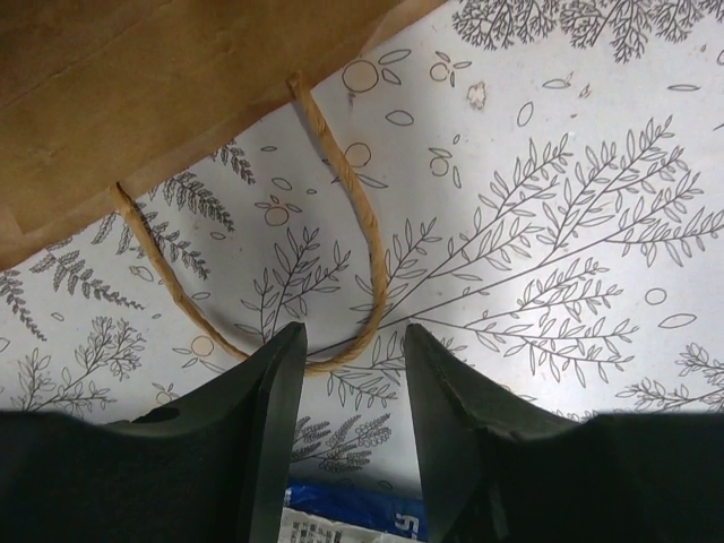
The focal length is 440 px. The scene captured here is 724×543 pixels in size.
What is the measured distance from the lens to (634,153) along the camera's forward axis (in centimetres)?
13.4

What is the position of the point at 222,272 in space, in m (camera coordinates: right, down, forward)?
(-0.050, -0.002, 0.154)

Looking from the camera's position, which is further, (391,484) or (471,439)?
(391,484)

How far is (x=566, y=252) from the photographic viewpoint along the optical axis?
142 mm

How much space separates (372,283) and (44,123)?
0.124 meters

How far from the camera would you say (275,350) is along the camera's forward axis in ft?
0.382

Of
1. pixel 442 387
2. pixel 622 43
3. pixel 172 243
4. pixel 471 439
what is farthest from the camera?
pixel 172 243

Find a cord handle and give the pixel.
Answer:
(377, 256)

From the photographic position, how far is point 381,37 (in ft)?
0.439

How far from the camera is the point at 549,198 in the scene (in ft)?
0.457

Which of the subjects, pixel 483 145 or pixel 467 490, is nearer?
pixel 467 490

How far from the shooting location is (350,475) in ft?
0.542

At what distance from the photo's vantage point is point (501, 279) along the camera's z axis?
14.6cm

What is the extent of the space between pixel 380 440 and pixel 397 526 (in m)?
0.029

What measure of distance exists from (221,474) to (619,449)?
2.11 inches

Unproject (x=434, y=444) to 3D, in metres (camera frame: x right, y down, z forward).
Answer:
(0.016, 0.037, 0.099)

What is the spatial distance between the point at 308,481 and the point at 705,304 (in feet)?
0.496

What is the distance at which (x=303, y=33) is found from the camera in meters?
0.134
